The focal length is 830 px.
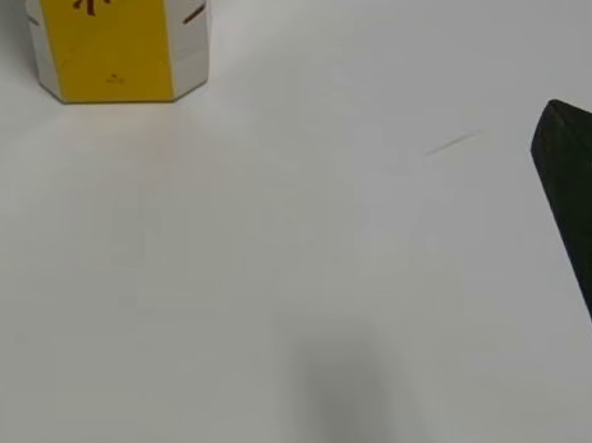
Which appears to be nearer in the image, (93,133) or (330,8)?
(93,133)

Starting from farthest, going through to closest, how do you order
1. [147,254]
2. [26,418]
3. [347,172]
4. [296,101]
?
[296,101] > [347,172] > [147,254] > [26,418]

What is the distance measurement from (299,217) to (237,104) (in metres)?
0.056

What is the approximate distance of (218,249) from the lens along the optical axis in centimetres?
23.9

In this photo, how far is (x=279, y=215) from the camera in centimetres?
24.8

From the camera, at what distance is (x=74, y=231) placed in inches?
9.49

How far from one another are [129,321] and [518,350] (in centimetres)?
9.8

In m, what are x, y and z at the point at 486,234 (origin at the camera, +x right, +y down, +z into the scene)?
(0.052, 0.003, 0.247)

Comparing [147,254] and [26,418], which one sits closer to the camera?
[26,418]

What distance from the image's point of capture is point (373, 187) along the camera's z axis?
258 millimetres

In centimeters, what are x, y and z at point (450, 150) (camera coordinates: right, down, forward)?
(4.6, -2.3, 27.0)

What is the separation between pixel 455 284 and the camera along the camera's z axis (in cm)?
23.5

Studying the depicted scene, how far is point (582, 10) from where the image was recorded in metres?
0.322

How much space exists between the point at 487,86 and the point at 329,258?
0.311 ft

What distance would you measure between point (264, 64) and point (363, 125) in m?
0.046

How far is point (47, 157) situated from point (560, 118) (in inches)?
7.29

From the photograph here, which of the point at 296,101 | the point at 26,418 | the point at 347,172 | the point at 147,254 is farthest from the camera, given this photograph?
the point at 296,101

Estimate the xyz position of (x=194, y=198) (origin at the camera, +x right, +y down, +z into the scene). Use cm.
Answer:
(-3.1, -0.7, 25.2)

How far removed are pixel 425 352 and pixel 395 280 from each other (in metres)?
0.023

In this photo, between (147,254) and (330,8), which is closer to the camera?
(147,254)

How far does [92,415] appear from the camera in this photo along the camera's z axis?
0.201 metres

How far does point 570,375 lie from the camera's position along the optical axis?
217 millimetres

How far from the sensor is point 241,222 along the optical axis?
9.69 inches
